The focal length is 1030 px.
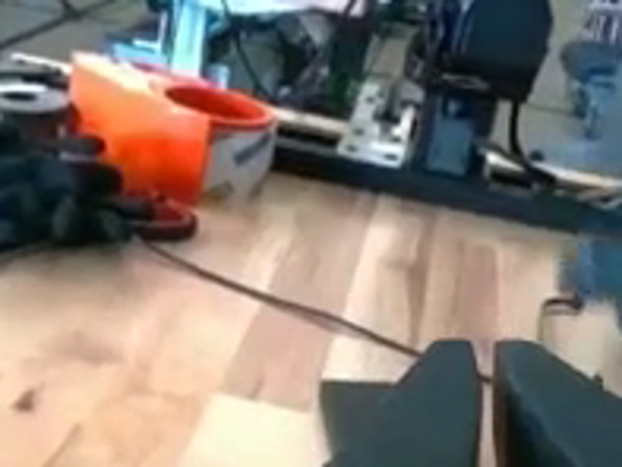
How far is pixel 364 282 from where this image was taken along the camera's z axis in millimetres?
605

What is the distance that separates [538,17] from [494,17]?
0.03m

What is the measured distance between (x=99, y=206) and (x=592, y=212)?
14.26 inches

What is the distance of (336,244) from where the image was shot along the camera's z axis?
0.65m

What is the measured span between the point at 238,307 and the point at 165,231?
0.09 m

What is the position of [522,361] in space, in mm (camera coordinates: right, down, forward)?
(20, 12, 98)

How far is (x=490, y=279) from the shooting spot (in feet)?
2.10

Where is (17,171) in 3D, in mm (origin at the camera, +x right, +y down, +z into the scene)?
(-162, -34, 581)

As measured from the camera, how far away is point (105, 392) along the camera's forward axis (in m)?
0.45

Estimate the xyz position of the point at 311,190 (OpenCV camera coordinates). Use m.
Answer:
(0.002, -0.031, 0.739)

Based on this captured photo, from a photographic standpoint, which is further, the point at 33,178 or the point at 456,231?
the point at 456,231

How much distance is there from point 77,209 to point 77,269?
3.4 centimetres

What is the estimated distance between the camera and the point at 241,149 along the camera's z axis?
0.69 meters

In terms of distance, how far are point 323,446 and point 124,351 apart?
11.0 cm

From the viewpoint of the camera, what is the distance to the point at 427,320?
567 mm

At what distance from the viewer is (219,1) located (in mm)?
2183

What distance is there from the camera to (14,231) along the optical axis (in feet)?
1.86

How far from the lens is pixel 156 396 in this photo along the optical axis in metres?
0.46

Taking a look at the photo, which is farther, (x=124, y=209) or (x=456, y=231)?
(x=456, y=231)

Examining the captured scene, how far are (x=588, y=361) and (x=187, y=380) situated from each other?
0.728 feet
